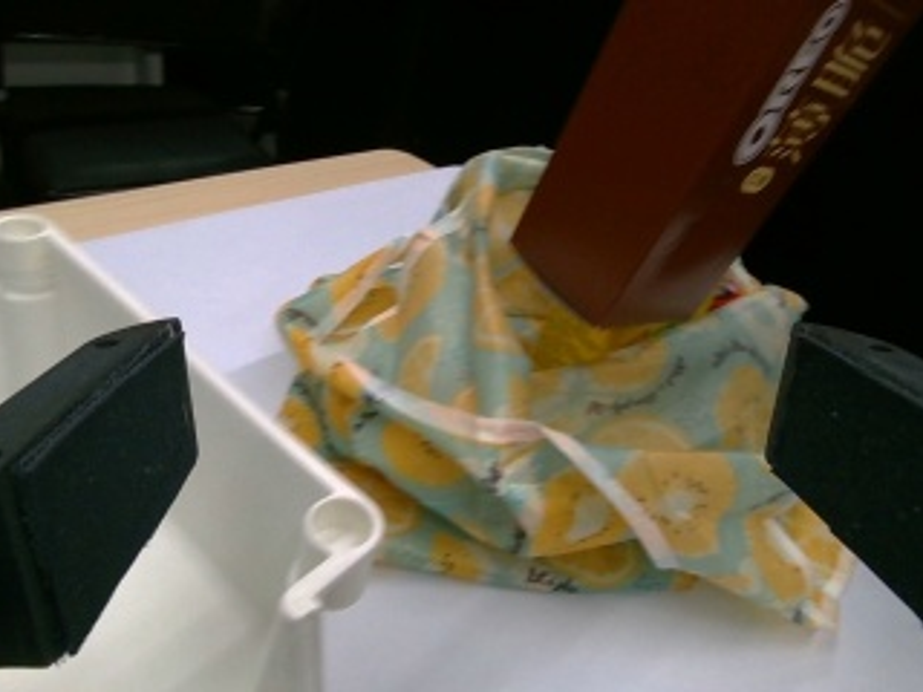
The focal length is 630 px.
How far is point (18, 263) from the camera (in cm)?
22.8
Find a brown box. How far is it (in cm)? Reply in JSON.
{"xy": [728, 79], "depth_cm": 16.1}
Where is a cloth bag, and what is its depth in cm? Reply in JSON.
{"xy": [546, 439], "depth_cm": 21.2}
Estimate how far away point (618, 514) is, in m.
0.21
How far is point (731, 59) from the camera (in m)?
0.16
